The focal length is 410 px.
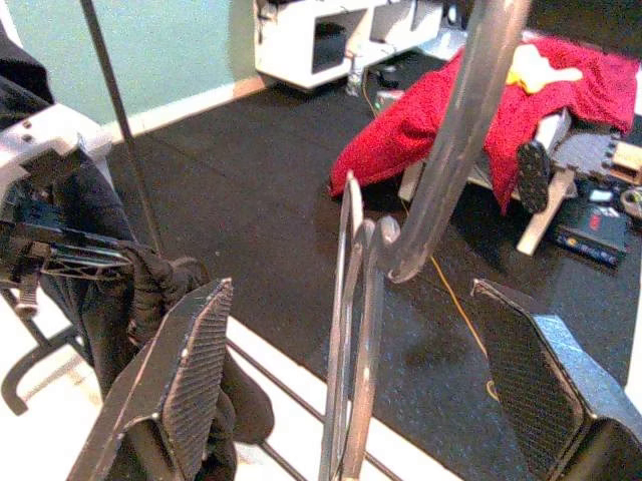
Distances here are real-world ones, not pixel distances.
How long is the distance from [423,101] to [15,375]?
1.16 meters

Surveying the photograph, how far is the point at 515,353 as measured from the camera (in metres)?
0.09

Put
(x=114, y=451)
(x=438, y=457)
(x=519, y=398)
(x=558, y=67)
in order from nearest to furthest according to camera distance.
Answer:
(x=114, y=451) → (x=519, y=398) → (x=438, y=457) → (x=558, y=67)

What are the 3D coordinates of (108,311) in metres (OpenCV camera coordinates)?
(-0.179, 0.064, 0.346)

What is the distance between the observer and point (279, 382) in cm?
93.6

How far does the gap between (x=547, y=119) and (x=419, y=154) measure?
12.85 inches

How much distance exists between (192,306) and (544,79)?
1300 millimetres

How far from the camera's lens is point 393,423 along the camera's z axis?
880mm

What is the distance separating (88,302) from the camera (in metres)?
0.35

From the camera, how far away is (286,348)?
1.01 meters

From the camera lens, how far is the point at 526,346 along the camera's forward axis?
0.271 feet

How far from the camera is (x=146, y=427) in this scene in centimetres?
6.5

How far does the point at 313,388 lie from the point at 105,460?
3.034ft

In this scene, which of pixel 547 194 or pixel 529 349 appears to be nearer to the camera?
pixel 529 349

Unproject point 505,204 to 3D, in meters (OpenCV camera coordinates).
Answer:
(0.490, -0.083, 1.073)

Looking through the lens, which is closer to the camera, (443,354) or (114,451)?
(114,451)

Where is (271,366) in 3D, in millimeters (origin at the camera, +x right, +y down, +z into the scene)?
(-114, 308, 967)

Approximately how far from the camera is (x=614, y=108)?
3.708 feet

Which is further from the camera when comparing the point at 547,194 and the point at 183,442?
the point at 547,194

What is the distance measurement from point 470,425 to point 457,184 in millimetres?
958

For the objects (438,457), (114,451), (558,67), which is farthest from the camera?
(558,67)

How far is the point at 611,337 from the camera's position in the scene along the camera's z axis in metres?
1.10

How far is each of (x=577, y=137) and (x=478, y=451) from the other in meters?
0.81
